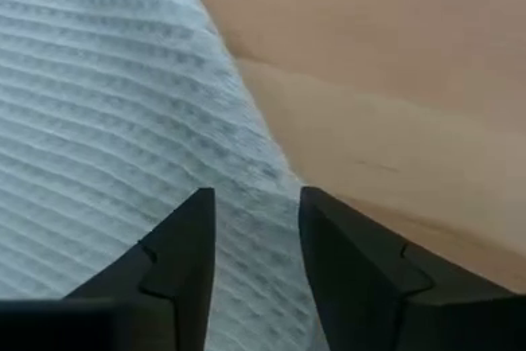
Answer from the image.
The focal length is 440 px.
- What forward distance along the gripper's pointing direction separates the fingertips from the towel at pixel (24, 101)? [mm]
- About 73 millimetres, forward only.
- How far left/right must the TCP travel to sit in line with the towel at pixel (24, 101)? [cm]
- 9.0 centimetres to the left to line up with the towel at pixel (24, 101).
